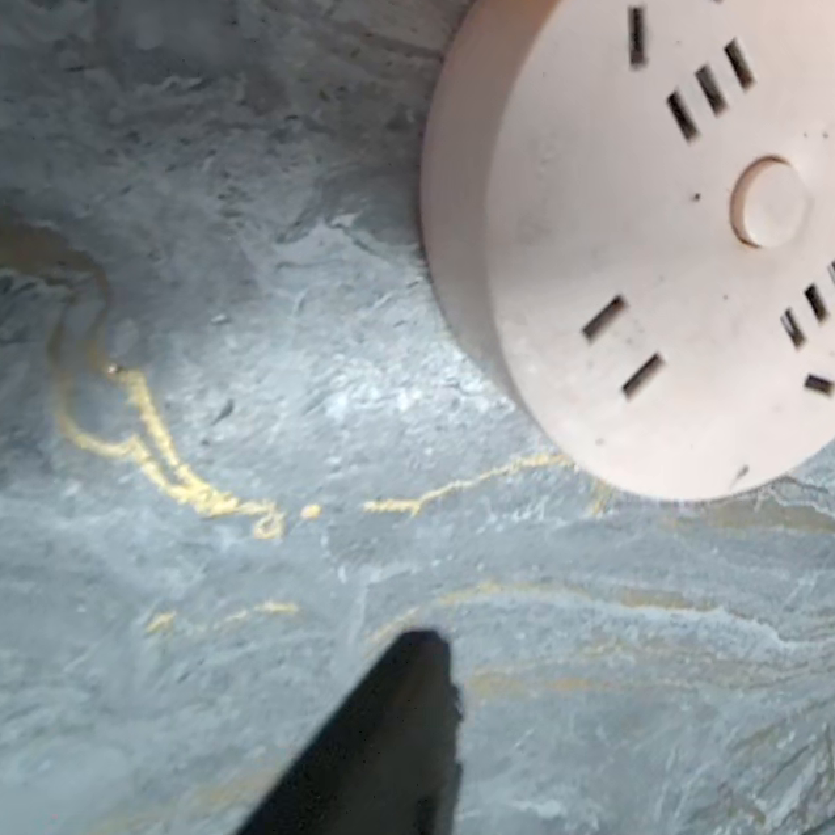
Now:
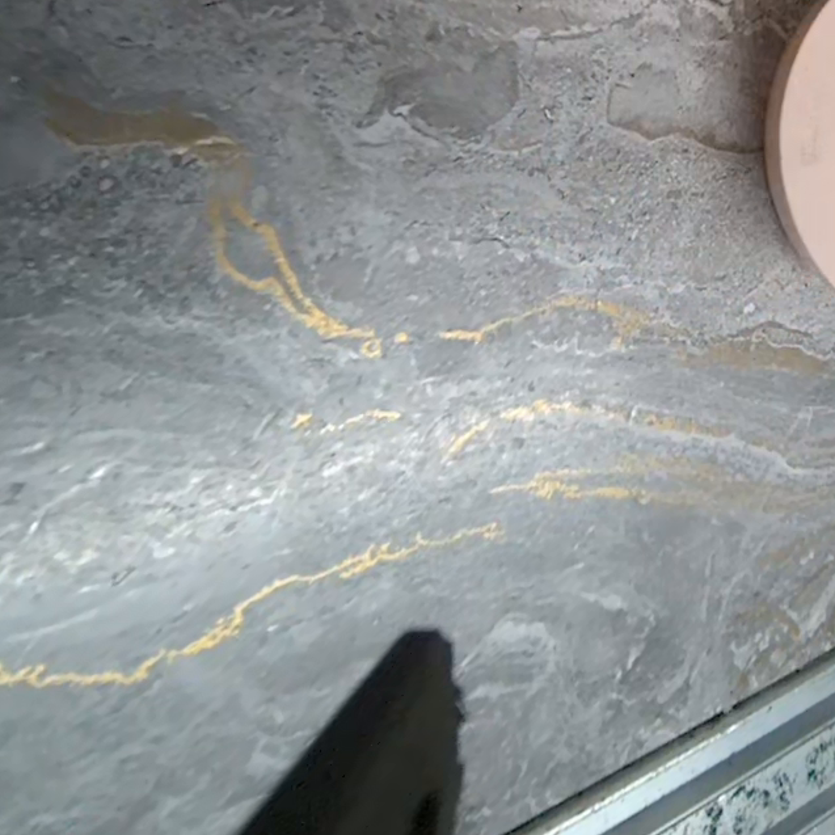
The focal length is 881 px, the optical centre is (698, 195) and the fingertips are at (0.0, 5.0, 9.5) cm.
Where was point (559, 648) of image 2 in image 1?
out of view
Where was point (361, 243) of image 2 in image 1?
[267, 393]
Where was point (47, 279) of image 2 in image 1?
out of view
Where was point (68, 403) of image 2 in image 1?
out of view
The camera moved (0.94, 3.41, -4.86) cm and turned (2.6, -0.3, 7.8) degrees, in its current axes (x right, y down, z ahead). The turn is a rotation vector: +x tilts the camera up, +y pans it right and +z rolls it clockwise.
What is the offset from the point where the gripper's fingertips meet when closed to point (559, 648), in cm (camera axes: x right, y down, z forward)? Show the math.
Same point in image 1: out of view, so can't triangulate
Depth by eye ≈ 22.2 cm
Right of the camera ≈ -3.5 cm
Down from the camera ≈ 10.7 cm
From the fingertips = (right, down, depth) - fingertips = (-3.5, 10.7, 22.2) - (0.0, 5.0, 9.5) = (-3.5, 5.7, 12.7) cm
Would the fingertips close on that exact spot? no
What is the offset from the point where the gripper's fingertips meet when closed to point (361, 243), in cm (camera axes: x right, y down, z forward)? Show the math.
Same point in image 1: (267, 393)
Lens distortion: small
With the camera's turn undone = (267, 393) rotated by (-2.6, 0.3, -7.8) degrees = (301, 492)
Parallax in y = 492 - 243 = 249 px
Pixels from centre = 492 - 195 = 297 px
Depth = (focal length * move down - pixels from centre * move ahead) / parallax = (881 * 3.41 - 297 * (-4.86)) / 249 = (3004.21 - (-1443.42)) / 249 = 4447.63 / 249 = 17.9 cm
Right of the camera = (x - centre x) * depth / focal length = (361 - 698) * 17.9 / 881 = -6.8 cm
Down from the camera = (y - centre y) * depth / focal length = (243 - 195) * 17.9 / 881 = 1.0 cm
From the fingertips = (right, down, depth) - fingertips = (-6.8, 1.0, 17.9) - (0.0, 5.0, 9.5) = (-6.8, -4.0, 8.4) cm
Would the fingertips close on that exact spot? no
